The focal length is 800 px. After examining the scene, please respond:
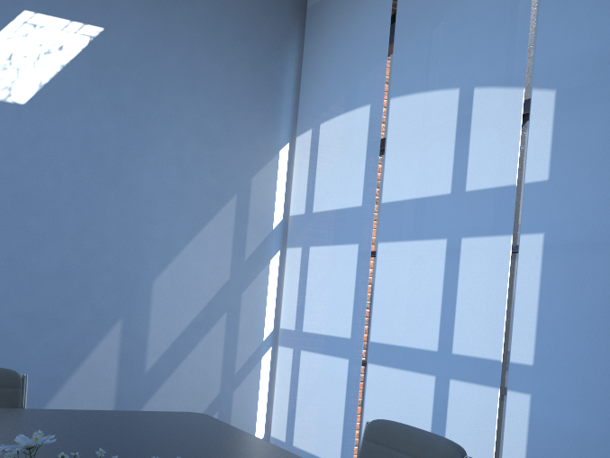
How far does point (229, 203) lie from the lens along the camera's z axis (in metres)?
6.08

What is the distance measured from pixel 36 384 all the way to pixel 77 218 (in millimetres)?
1179

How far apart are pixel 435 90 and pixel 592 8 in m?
1.13

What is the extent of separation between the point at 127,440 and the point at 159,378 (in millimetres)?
3515

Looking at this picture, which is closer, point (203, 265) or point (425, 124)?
point (425, 124)

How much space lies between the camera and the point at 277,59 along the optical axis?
633 centimetres

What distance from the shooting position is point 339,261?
5.44 metres

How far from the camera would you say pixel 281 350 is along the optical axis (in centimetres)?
604

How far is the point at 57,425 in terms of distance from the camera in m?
2.46

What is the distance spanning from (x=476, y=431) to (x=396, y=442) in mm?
1806

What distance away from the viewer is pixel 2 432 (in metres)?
2.26

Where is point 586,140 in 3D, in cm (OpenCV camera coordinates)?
(125, -39, 364)

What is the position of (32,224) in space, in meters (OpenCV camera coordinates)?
(-1.85, -0.03, 5.40)

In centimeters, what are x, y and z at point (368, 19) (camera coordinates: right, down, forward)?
(42, -139, 548)

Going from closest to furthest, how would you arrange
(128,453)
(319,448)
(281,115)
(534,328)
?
(128,453)
(534,328)
(319,448)
(281,115)

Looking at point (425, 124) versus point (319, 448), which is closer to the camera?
point (425, 124)

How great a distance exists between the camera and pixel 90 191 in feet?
18.3

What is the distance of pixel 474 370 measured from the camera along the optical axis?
13.4 ft

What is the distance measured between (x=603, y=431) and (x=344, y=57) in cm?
329

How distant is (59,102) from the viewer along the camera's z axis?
553 centimetres

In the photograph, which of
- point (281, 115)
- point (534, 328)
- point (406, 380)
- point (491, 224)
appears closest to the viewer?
point (534, 328)

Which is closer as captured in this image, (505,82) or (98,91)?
(505,82)

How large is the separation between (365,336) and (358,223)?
1166 mm
